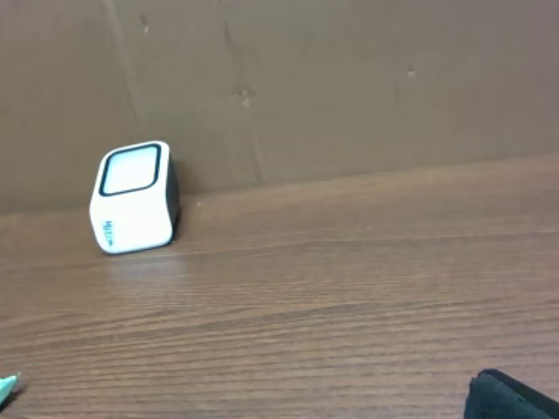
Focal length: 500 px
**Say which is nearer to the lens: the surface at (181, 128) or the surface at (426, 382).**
the surface at (426, 382)

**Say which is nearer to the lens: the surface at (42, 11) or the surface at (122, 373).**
the surface at (122, 373)

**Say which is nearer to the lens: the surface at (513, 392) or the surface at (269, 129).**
the surface at (513, 392)

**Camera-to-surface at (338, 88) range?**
59.0 cm

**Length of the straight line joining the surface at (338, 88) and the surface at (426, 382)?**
36.6 cm

